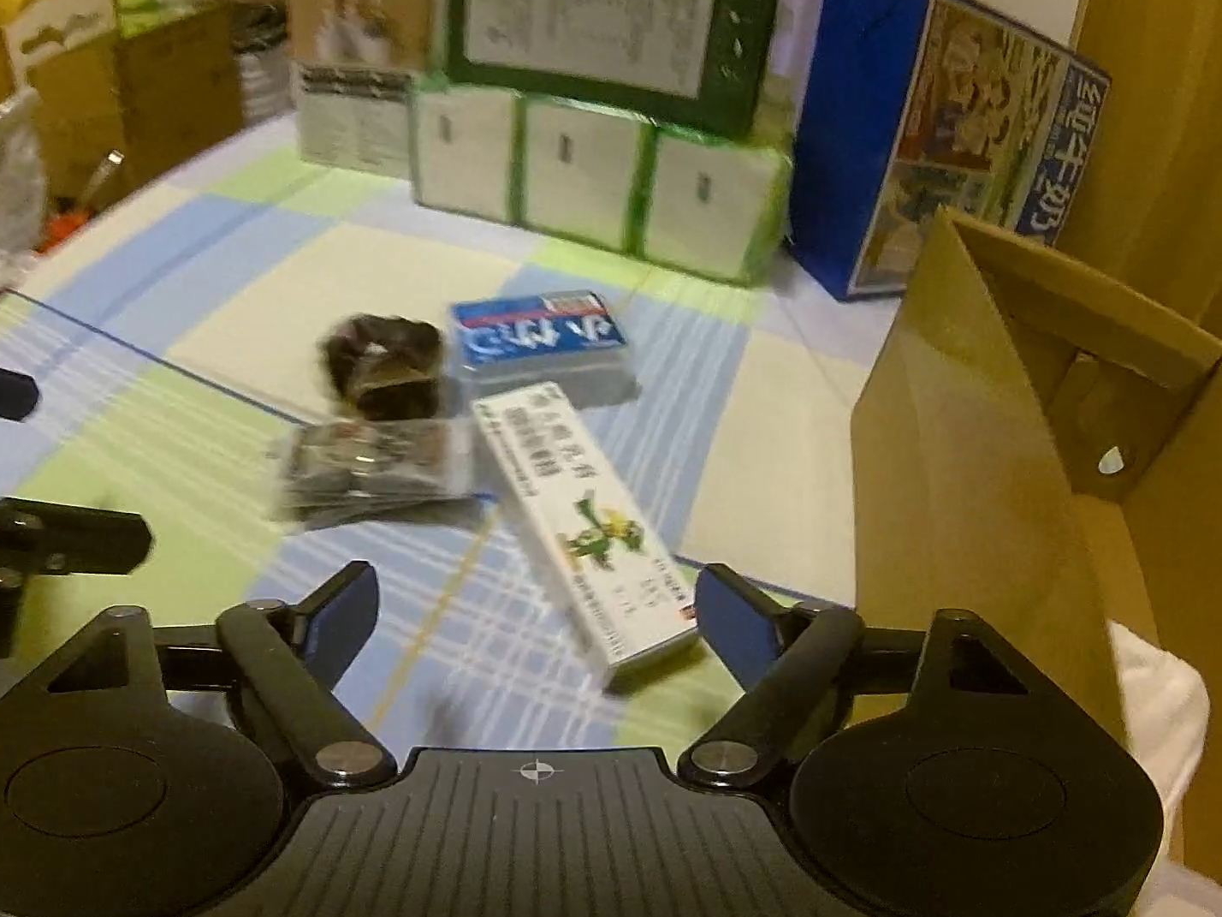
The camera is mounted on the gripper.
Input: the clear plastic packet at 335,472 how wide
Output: Approximately 1.5 inches.
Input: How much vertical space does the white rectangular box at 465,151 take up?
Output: Approximately 3.6 inches.
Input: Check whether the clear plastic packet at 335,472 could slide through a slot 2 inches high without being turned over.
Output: Yes.
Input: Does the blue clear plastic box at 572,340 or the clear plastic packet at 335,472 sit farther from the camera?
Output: The blue clear plastic box.
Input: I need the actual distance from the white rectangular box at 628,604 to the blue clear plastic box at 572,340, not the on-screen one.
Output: Approximately 5.3 inches.
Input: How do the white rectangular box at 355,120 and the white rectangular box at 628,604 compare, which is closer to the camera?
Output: The white rectangular box at 628,604.
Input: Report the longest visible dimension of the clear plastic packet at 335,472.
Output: Approximately 3.1 inches.
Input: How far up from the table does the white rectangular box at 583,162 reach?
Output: Approximately 3.5 inches.
